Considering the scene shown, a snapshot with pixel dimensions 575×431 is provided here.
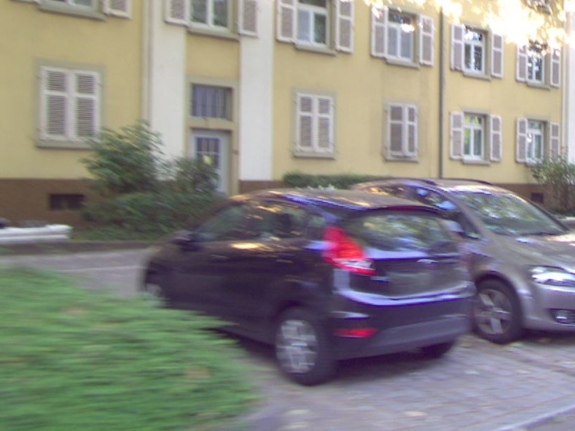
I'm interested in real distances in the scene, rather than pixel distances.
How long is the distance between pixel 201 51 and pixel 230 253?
42.6 ft

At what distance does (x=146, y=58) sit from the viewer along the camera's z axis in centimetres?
1769

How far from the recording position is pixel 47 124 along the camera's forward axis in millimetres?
16622

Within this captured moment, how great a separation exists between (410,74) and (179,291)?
16775 millimetres

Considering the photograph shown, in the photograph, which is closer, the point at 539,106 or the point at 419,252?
the point at 419,252

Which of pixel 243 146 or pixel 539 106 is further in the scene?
pixel 539 106

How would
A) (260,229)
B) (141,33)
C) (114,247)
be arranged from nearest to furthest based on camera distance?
(260,229)
(114,247)
(141,33)

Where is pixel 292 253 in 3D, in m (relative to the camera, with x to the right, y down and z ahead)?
(0.05, 0.29, 5.58)

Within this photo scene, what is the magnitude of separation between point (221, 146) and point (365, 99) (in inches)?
194

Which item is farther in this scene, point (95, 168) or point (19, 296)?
point (95, 168)

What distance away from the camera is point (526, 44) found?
82.6 ft

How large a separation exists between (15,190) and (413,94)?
12.1m

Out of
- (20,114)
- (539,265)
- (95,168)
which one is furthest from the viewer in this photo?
(20,114)

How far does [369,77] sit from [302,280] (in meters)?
16.7

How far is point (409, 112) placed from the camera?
22.3 metres

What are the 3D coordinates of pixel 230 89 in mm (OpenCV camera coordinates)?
(-1454, -3214, 18948)

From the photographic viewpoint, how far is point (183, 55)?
18.1 meters

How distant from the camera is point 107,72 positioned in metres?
17.3

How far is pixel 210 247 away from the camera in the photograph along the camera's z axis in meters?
6.64

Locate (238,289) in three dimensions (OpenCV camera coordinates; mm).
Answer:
(-401, 600, 6119)

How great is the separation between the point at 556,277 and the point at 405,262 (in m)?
2.00

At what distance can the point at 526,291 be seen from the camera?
6.59m

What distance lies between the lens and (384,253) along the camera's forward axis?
522 centimetres
